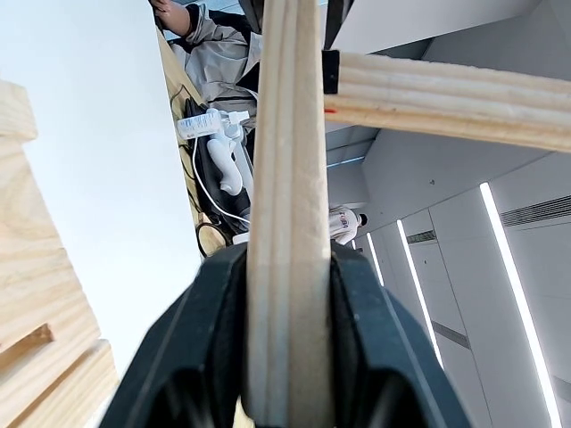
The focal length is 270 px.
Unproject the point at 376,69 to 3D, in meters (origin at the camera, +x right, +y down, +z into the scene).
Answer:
(0.043, -0.075, 0.127)

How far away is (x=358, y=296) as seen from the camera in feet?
0.200

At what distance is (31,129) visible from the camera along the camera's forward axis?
177 millimetres

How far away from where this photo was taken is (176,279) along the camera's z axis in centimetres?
36.5

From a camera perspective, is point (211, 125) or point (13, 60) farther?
point (211, 125)

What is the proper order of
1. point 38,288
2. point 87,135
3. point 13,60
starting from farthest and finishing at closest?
1. point 87,135
2. point 13,60
3. point 38,288

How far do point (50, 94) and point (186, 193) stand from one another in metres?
0.250

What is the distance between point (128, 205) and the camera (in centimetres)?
29.8

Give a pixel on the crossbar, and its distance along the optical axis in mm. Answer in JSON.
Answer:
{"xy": [285, 224], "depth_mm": 78}

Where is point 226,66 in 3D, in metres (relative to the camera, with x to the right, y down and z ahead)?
(-0.218, -0.611, 1.013)

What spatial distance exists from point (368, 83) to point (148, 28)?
0.527 metres

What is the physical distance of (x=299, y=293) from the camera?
0.071m

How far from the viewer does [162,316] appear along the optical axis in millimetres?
61

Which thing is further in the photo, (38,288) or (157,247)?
(157,247)

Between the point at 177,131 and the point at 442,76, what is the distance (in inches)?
19.84

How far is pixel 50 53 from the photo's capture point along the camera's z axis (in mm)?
233

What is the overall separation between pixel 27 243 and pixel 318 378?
0.178 m

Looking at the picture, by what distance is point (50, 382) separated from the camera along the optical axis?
0.146 m
